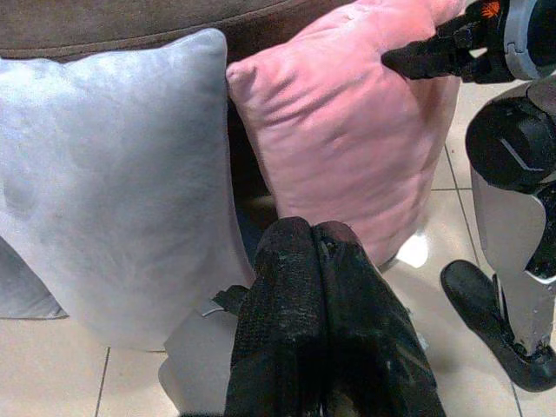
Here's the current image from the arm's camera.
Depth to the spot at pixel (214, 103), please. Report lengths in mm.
284 mm
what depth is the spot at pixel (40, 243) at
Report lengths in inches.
13.0 in
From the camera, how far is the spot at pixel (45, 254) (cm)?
34.2 cm
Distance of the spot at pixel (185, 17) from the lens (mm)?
305 mm
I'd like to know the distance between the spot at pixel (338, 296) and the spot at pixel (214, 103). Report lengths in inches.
9.9 in
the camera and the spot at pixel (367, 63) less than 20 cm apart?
no
